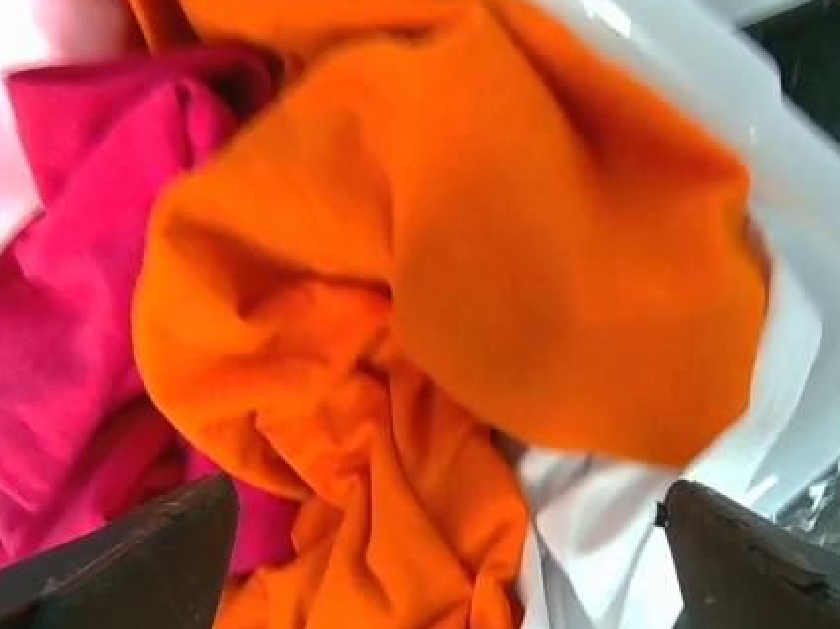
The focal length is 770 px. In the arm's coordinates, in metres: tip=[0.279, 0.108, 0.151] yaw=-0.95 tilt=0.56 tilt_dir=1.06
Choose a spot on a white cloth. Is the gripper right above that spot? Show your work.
White cloth: at (597, 582)
Going straight down, the gripper lands at: (557, 310)
Error right in the picture: about 0.028 m
Error up in the picture: about -0.033 m
Picture right, in the arm's axes = (cos(yaw), sin(yaw)) = (cos(-0.95), sin(-0.95)) = (0.582, -0.813)
Picture up, in the arm's axes = (-sin(yaw), cos(yaw)) = (0.813, 0.582)
Move = error right * picture right + error up * picture up = 0.028 * (0.582, -0.813) + (-0.033) * (0.813, 0.582) = (-0.011, -0.042) m
Goal = tip + move = (0.279, 0.108) + (-0.011, -0.042) = (0.268, 0.066) m
Distance to move = sqrt((-0.011)^2 + (-0.042)^2) = 0.043 m
Lined up (within 0.02 m)? 0.043 >= 0.02, so no
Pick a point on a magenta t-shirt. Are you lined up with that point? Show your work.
Magenta t-shirt: at (44, 346)
Going straight down, the gripper lands at: (557, 310)
Error right in the picture: about -0.114 m
Error up in the picture: about 0.013 m (measured parallel to the ground, though from here the point appears below the landing spot)
Picture right, in the arm's axes = (cos(yaw), sin(yaw)) = (cos(-0.95), sin(-0.95)) = (0.582, -0.813)
Picture up, in the arm's axes = (-sin(yaw), cos(yaw)) = (0.813, 0.582)
Move = error right * picture right + error up * picture up = -0.114 * (0.582, -0.813) + 0.013 * (0.813, 0.582) = (-0.056, 0.100) m
Goal = tip + move = (0.279, 0.108) + (-0.056, 0.100) = (0.223, 0.208) m
Distance to move = sqrt((-0.056)^2 + 0.100^2) = 0.115 m
Lined up (within 0.02 m)? 0.115 >= 0.02, so no
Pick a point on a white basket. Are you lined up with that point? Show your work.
White basket: at (815, 209)
Going straight down, the gripper lands at: (557, 310)
Error right in the picture: about 0.063 m
Error up in the picture: about 0.053 m
Picture right, in the arm's axes = (cos(yaw), sin(yaw)) = (cos(-0.95), sin(-0.95)) = (0.582, -0.813)
Picture up, in the arm's axes = (-sin(yaw), cos(yaw)) = (0.813, 0.582)
Move = error right * picture right + error up * picture up = 0.063 * (0.582, -0.813) + 0.053 * (0.813, 0.582) = (0.080, -0.020) m
Goal = tip + move = (0.279, 0.108) + (0.080, -0.020) = (0.359, 0.088) m
Distance to move = sqrt(0.080^2 + (-0.020)^2) = 0.082 m
Lined up (within 0.02 m)? 0.082 >= 0.02, so no
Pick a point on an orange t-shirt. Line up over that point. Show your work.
Orange t-shirt: at (459, 248)
Going straight down, the gripper lands at: (557, 310)
Error right in the picture: about -0.004 m
Error up in the picture: about 0.045 m
Picture right, in the arm's axes = (cos(yaw), sin(yaw)) = (cos(-0.95), sin(-0.95)) = (0.582, -0.813)
Picture up, in the arm's axes = (-sin(yaw), cos(yaw)) = (0.813, 0.582)
Move = error right * picture right + error up * picture up = -0.004 * (0.582, -0.813) + 0.045 * (0.813, 0.582) = (0.034, 0.029) m
Goal = tip + move = (0.279, 0.108) + (0.034, 0.029) = (0.313, 0.137) m
Distance to move = sqrt(0.034^2 + 0.029^2) = 0.045 m
Lined up before moving (within 0.02 m)? 0.045 >= 0.02, so no
